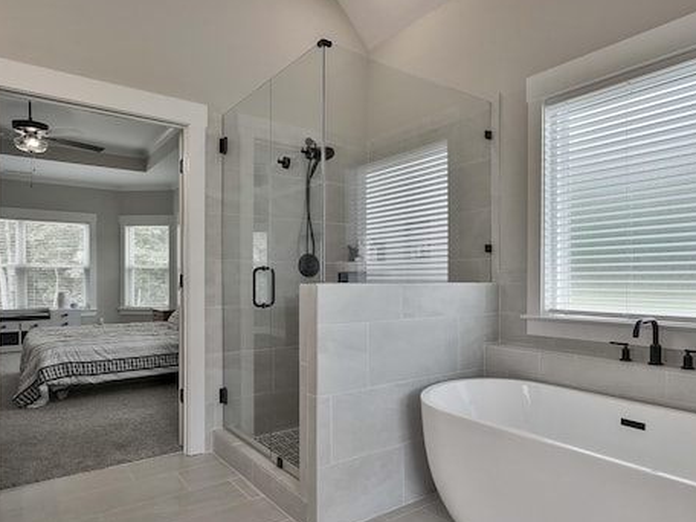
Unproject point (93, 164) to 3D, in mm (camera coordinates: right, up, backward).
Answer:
(-3353, 1279, -6966)

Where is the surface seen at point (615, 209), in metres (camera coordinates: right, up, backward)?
(1.29, 0.25, -2.23)

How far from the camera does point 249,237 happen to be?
302cm

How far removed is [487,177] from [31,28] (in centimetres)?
253

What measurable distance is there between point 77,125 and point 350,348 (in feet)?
16.3

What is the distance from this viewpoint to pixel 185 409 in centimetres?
310

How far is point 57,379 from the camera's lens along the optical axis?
14.7 ft

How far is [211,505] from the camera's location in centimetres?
237

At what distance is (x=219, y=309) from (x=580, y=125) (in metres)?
2.36

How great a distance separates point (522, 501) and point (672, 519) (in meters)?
0.49

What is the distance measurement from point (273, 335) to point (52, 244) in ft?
22.0

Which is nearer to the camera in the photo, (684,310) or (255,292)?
(684,310)

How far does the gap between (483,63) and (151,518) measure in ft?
9.86

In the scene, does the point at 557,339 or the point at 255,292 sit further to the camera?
the point at 255,292

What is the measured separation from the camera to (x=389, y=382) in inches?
88.8

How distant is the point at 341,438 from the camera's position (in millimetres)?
2102

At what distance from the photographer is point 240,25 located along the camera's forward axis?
333cm

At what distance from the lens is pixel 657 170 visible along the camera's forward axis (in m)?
2.06

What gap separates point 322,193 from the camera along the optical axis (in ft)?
8.29

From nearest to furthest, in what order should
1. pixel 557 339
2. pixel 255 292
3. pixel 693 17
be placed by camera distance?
pixel 693 17, pixel 557 339, pixel 255 292

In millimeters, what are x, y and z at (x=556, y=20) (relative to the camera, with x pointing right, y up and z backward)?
(1099, 1262, -2517)

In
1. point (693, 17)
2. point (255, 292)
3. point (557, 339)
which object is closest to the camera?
point (693, 17)

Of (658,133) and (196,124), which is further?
(196,124)
